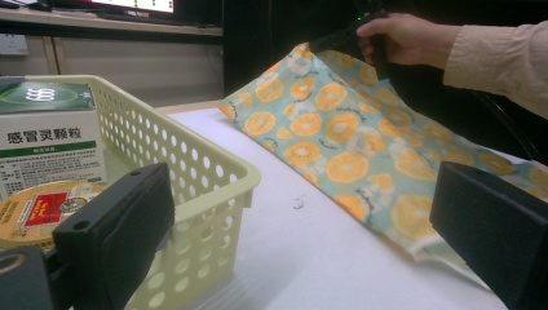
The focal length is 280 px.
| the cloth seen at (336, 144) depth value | 35 centimetres. |
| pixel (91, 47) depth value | 125 centimetres. |
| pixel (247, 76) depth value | 153 centimetres. |
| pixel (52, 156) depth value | 24 centimetres. |
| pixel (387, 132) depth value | 33 centimetres. |
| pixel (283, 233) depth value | 24 centimetres. |
